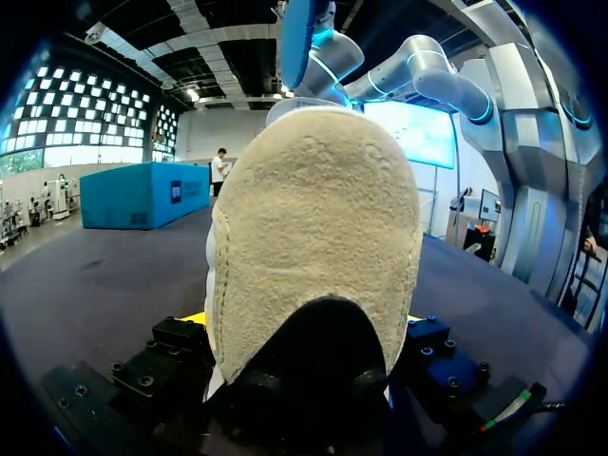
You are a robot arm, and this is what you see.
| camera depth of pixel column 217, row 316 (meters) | 0.06 |
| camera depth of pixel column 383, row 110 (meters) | 1.66 |
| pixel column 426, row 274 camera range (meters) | 0.23 |
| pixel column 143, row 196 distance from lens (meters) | 0.31 |
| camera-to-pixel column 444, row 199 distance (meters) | 2.64 |
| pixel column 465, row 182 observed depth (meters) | 2.24 |
